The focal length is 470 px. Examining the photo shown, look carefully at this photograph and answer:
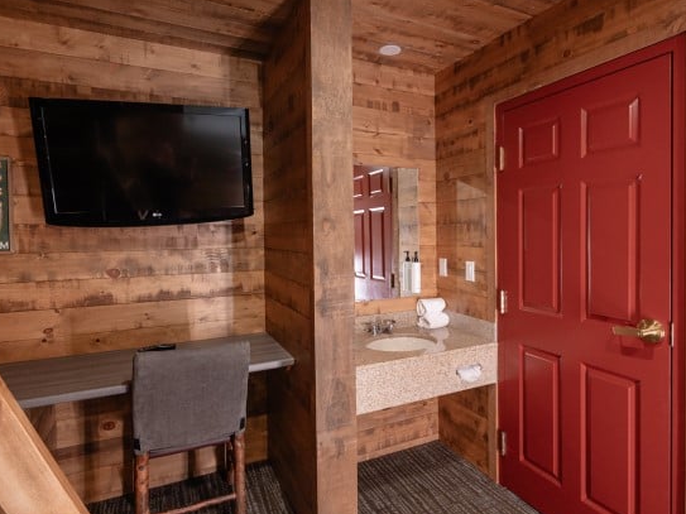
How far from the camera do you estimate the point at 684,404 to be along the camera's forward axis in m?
1.59

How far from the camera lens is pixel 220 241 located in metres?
2.55

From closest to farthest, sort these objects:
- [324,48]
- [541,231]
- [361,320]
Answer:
[324,48] → [541,231] → [361,320]

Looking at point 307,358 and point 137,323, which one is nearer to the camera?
point 307,358

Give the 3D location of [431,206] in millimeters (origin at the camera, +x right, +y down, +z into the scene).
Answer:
(562, -318, 2912)

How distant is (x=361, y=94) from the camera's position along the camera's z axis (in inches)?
107

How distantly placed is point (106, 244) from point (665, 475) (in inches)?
103

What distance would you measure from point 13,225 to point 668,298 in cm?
274

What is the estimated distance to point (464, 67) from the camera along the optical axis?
2.61 m

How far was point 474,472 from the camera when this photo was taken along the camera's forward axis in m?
2.60

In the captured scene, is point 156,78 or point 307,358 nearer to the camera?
point 307,358

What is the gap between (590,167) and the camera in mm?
1887

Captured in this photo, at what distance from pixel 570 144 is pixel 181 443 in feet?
6.66

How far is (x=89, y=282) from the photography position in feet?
7.68

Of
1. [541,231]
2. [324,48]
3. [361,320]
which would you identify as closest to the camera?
[324,48]

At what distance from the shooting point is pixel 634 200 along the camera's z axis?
173cm

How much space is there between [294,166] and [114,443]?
1.67 m

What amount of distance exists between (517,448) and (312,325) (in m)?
1.35

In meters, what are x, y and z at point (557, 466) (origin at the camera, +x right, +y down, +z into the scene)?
(1.01, 0.99, 2.12)

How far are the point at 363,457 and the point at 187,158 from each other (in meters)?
1.96

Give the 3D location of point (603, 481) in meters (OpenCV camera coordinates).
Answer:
(1.10, 0.95, 1.90)

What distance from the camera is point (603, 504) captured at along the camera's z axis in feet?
6.26
